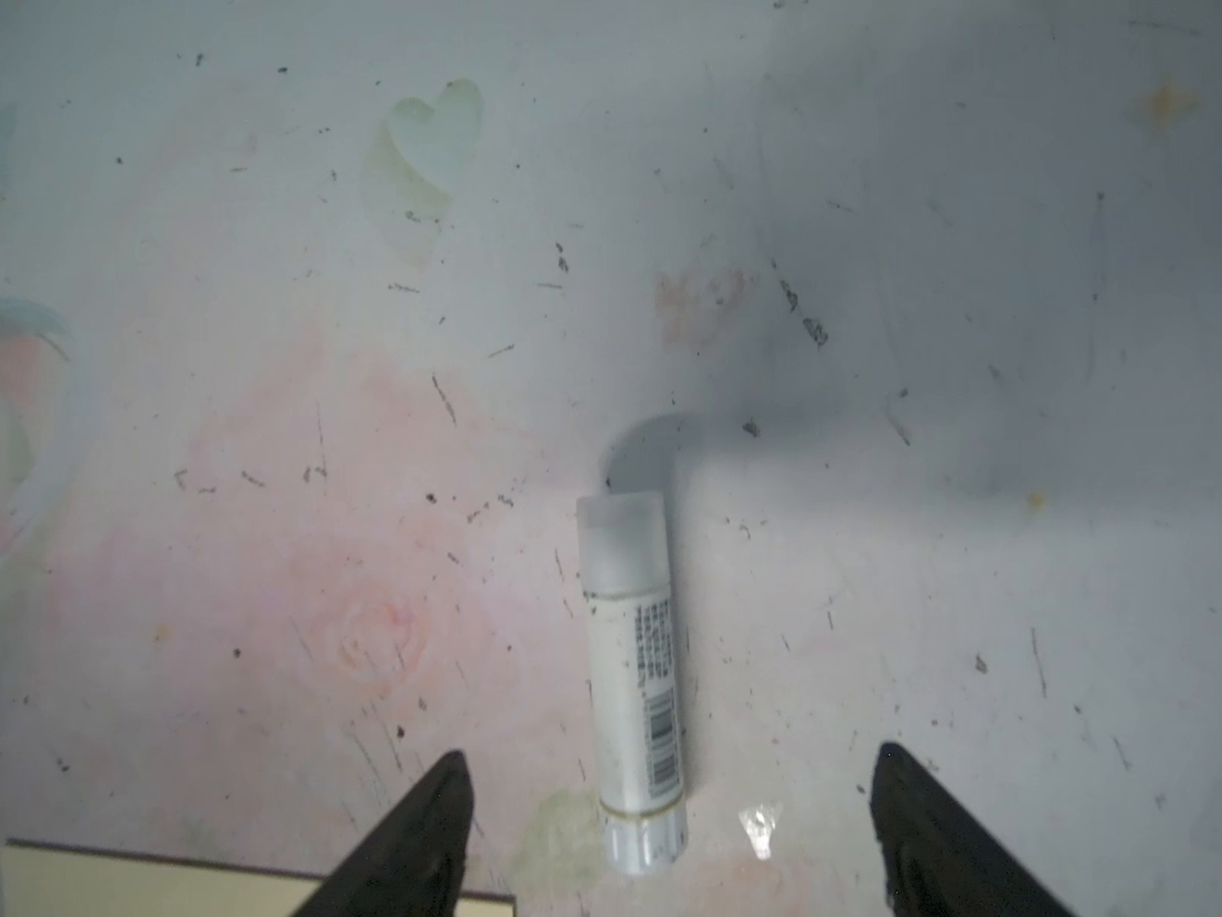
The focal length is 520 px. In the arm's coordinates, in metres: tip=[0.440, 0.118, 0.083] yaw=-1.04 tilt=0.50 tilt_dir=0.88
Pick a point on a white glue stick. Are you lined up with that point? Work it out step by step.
White glue stick: pixel (634, 659)
Where the gripper would land: (699, 653)
Offset right in the picture ≈ -0.014 m
Offset up in the picture ≈ 0.005 m
Picture right, in the arm's axes = (cos(yaw), sin(yaw)) = (cos(-1.04), sin(-1.04)) = (0.506, -0.862)
Picture up, in the arm's axes = (-sin(yaw), cos(yaw)) = (0.862, 0.506)
Move = offset right × picture right + offset up × picture up = -0.014 × (0.506, -0.862) + 0.005 × (0.862, 0.506) = (-0.003, 0.015) m
Goal = tip + move = (0.440, 0.118) + (-0.003, 0.015) = (0.437, 0.133) m
Distance to move = √((-0.003)² + 0.015²) = 0.015 m
Lined up (within 0.02 m)? 0.015 < 0.02, so yes
